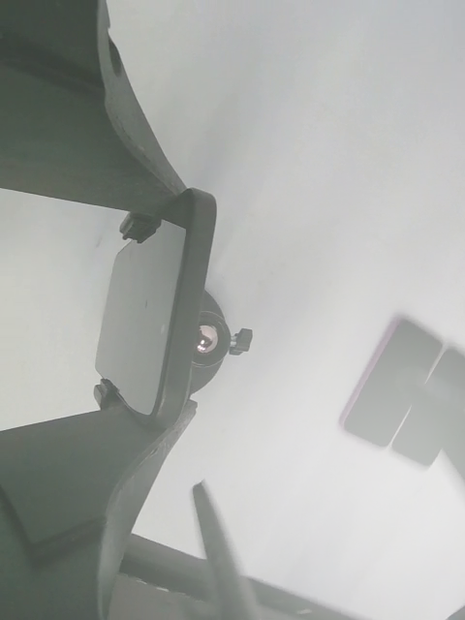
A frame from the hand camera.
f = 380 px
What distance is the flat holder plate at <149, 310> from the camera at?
13.4 cm
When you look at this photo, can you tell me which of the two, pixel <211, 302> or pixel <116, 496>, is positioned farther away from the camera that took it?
Pixel <211, 302>
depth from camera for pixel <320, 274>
40.4 cm
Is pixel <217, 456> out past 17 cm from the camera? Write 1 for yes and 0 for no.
1
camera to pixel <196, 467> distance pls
39.3 cm
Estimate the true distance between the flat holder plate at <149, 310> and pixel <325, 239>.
30.6 cm
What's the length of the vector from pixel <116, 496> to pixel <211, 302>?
29.6 cm
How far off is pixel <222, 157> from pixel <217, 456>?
30.3 cm
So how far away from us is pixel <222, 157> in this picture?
35.9 cm
